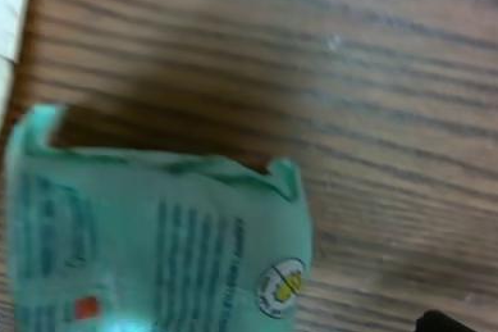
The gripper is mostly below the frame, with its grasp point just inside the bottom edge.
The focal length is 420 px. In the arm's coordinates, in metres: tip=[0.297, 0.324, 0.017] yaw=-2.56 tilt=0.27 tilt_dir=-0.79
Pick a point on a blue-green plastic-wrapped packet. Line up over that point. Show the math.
Blue-green plastic-wrapped packet: pixel (160, 239)
Where the gripper would land: (214, 331)
Gap right in the image ≈ -0.010 m
Gap up in the image ≈ 0.025 m
Image right, in the arm's axes = (cos(yaw), sin(yaw)) = (cos(-2.56), sin(-2.56)) = (-0.836, -0.549)
Image up, in the arm's axes = (-sin(yaw), cos(yaw)) = (0.549, -0.836)
Move = gap right * image right + gap up * image up = -0.010 * (-0.836, -0.549) + 0.025 * (0.549, -0.836) = (0.022, -0.015) m
Goal = tip + move = (0.297, 0.324) + (0.022, -0.015) = (0.319, 0.309) m
Length of the move = sqrt(0.022^2 + (-0.015)^2) = 0.027 m
Lined up to begin with (within 0.02 m)? 0.027 >= 0.02, so no
